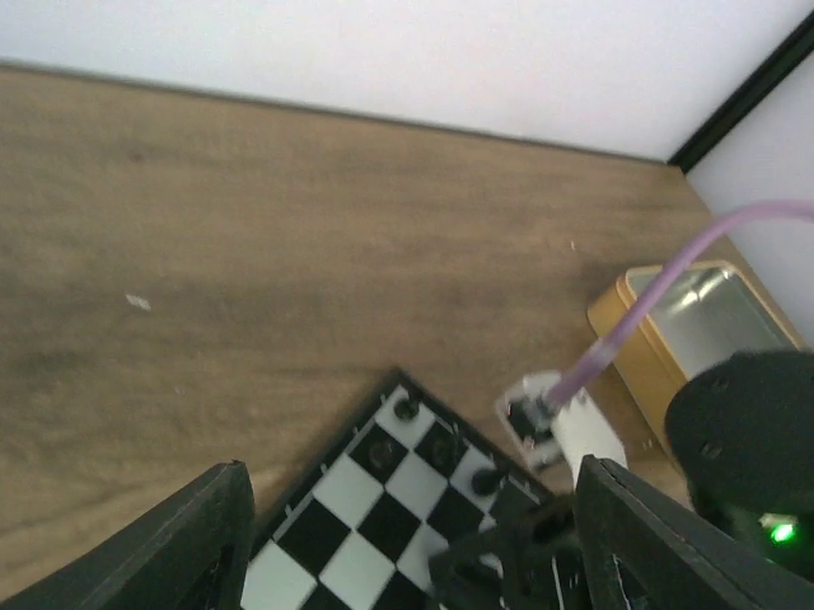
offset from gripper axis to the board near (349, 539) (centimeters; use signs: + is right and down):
(-3.7, +16.8)
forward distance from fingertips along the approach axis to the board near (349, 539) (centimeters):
13.1
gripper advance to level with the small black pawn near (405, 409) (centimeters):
20.5
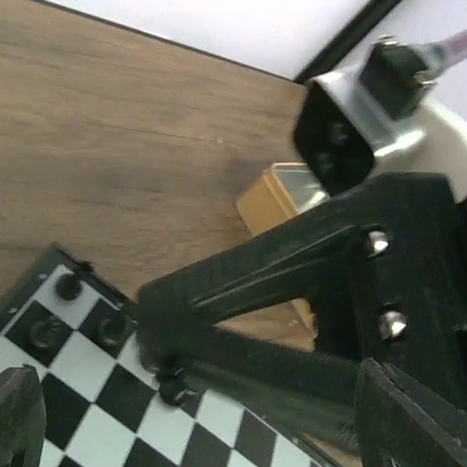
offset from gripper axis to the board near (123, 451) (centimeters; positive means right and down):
(-4.2, +16.2)
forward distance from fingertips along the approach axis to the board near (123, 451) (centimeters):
12.1
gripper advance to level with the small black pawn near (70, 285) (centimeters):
18.8
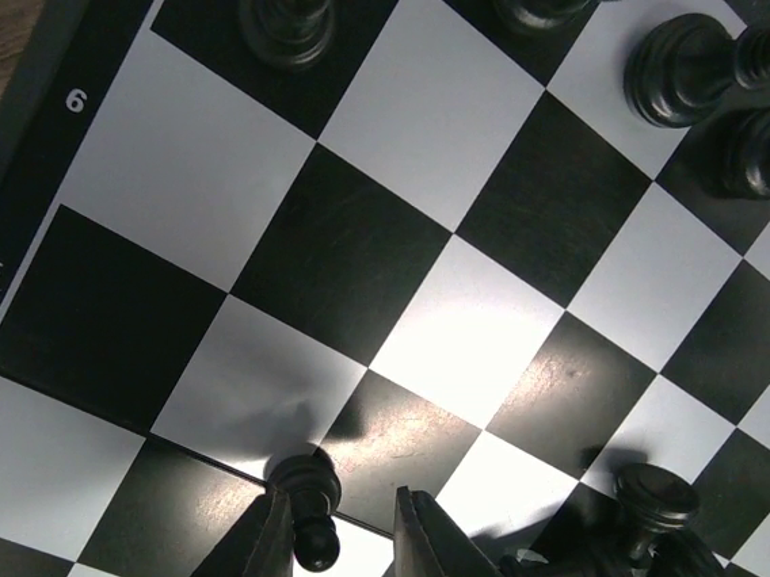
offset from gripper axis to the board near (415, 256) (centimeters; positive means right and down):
(+1.4, -4.1)
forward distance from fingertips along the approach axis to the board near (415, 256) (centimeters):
2.8
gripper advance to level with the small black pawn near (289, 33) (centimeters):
2.2
